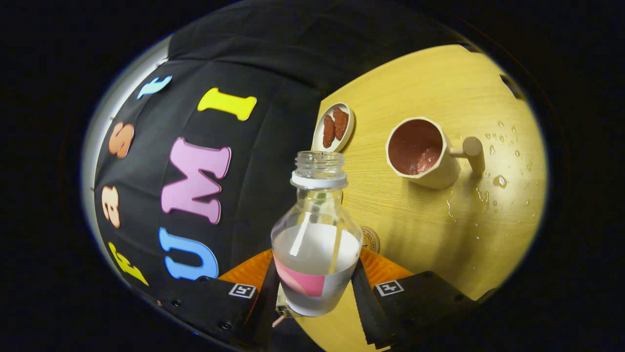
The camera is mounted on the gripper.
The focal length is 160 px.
Guess how far the point at column 318, row 63 is from the lens. -> 66.8 cm
The faceted cup @ column 422, row 152 and the small oval dish @ column 333, row 128: distance? -> 34.3 cm
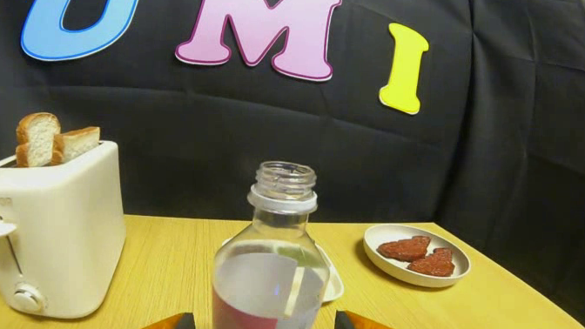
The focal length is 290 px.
Guess how far the wooden table @ column 159, row 268 is from the lens. -> 30.8 cm
The white plate @ column 416, row 254 and the point at column 353, row 49: distance? -> 55.2 cm
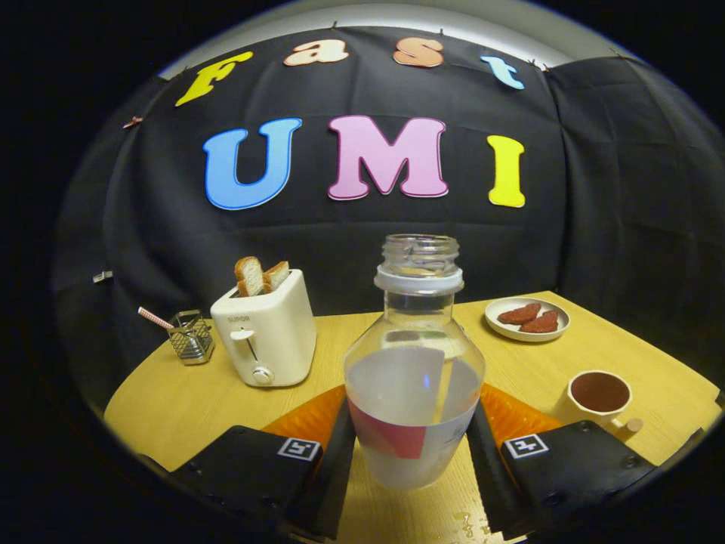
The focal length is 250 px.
Guess how far the point at column 461, row 125 is from the lens. -> 62.7 cm
The white plate @ column 527, row 318 and the ridged orange coaster @ column 310, row 415: distance? -> 51.4 cm
